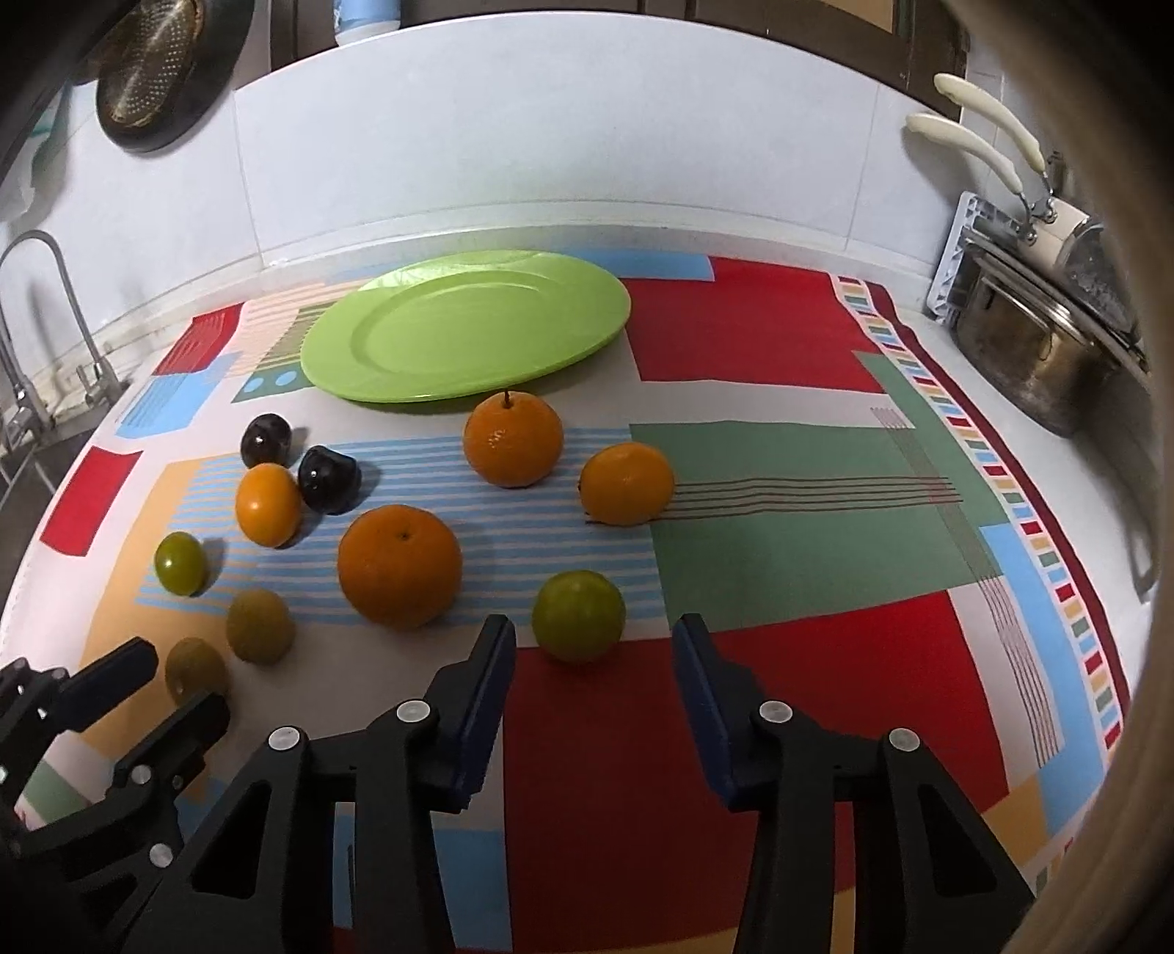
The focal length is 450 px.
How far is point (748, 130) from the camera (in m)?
0.270
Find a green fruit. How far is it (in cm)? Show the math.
Position in the image: (579, 615)
Edge pixels: (565, 663), (592, 571)
Size in pixels = √((592 - 565)² + (663 - 571)²) = 96 px
Actual size ≈ 2.9 cm
Distance = focal length × actual size / size in pixels = 450 × 2.9 / 96 = 13.6 cm
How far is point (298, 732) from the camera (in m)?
0.063
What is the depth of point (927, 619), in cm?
14.6
